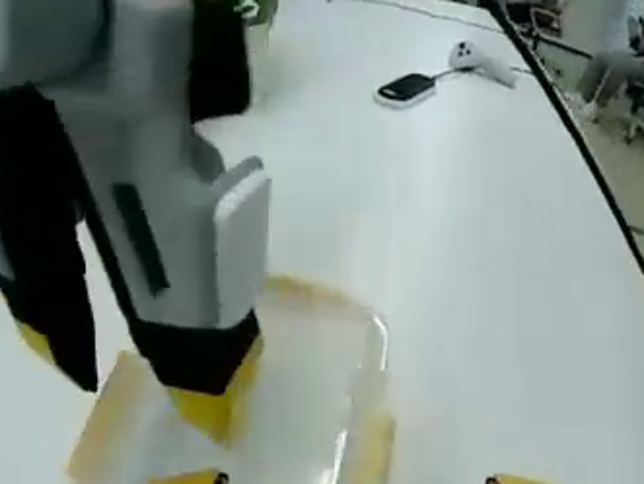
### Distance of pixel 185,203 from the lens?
7.3 centimetres

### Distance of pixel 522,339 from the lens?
25.3 centimetres

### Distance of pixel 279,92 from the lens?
53.4 centimetres

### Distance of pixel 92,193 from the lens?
7.3 centimetres

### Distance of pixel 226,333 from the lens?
9.6 centimetres

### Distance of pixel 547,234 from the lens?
33.6 centimetres

